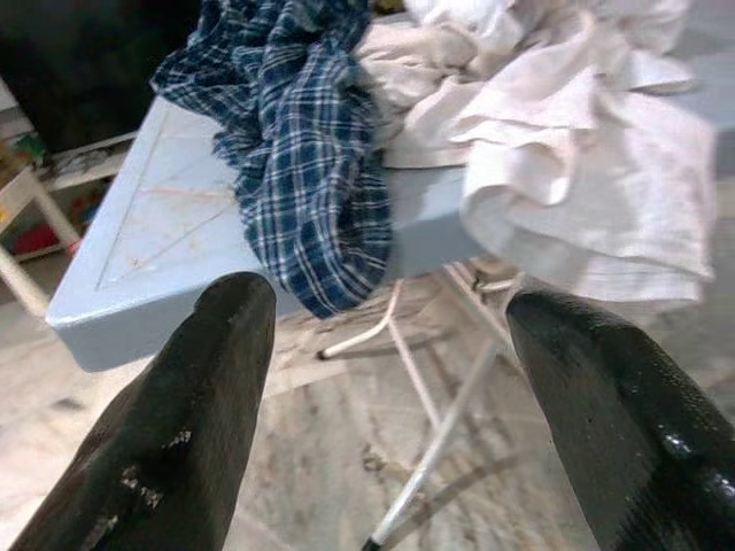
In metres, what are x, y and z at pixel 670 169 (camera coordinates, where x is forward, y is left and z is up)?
(0.292, -0.184, 0.068)

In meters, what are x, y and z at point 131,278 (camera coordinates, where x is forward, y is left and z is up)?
(0.312, 0.161, 0.000)

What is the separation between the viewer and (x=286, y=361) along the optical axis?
1281 mm

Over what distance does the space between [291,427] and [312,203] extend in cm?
94.4

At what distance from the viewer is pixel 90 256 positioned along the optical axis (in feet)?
1.14

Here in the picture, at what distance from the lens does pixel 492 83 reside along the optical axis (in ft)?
1.06

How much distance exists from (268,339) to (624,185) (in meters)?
0.27

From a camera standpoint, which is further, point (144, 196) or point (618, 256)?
point (144, 196)

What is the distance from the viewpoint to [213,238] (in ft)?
1.08

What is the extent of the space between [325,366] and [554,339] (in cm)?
118.7

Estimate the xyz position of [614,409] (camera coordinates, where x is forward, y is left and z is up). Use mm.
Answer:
(65, -33, -18)

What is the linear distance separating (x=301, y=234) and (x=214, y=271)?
0.234 ft

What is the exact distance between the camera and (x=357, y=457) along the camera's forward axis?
39.99 inches

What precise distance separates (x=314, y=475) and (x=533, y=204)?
88.5 centimetres

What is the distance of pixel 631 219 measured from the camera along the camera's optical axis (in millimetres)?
277

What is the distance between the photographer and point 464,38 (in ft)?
1.20

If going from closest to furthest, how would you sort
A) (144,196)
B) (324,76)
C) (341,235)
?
(341,235) → (324,76) → (144,196)

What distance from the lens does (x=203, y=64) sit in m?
0.39

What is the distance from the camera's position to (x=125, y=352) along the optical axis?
0.29 metres

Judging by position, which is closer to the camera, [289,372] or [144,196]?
[144,196]

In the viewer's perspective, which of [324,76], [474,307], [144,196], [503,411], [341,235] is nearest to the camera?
[341,235]

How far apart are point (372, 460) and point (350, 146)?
2.793 feet

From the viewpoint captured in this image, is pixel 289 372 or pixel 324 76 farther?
pixel 289 372
